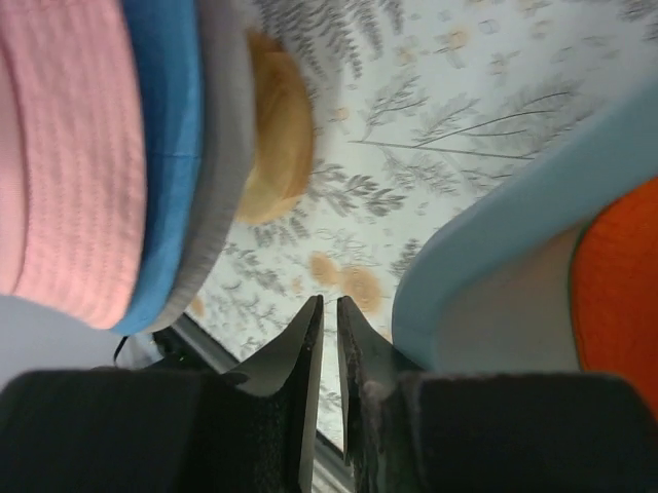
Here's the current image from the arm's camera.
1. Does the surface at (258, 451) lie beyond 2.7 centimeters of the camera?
yep
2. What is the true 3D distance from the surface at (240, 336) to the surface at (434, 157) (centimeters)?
About 32 centimeters, straight-line.
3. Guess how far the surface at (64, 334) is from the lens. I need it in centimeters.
It's roughly 74 centimeters from the lens.
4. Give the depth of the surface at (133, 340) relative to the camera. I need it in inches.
It's 30 inches away.
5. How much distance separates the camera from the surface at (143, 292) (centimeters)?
That's 22 centimeters.
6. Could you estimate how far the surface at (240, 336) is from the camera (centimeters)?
The depth is 46 centimeters.
